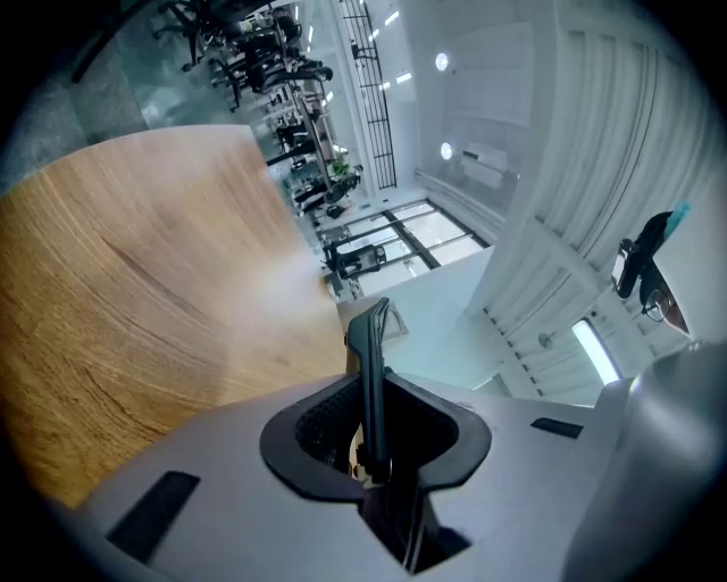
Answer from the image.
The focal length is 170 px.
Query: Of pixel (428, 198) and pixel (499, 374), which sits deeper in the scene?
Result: pixel (428, 198)
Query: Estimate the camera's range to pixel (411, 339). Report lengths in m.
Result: 2.86 m
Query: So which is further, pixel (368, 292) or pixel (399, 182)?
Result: pixel (399, 182)
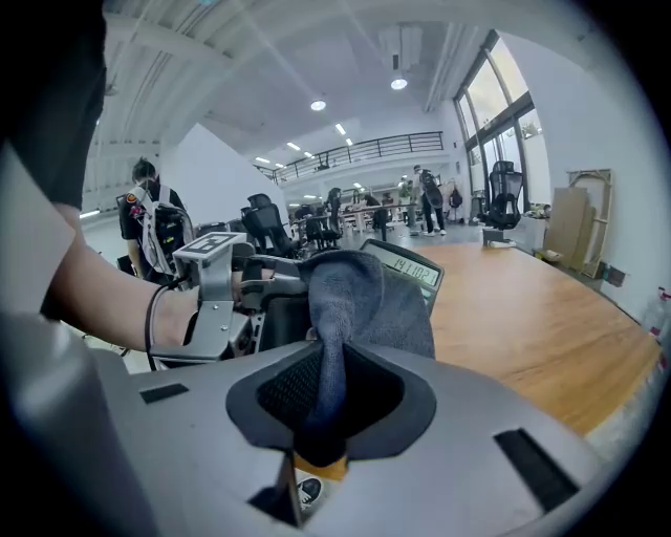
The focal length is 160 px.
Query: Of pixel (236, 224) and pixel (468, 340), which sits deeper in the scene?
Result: pixel (236, 224)
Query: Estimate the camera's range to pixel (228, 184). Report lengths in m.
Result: 2.88 m
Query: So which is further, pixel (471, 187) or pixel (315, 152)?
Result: pixel (315, 152)
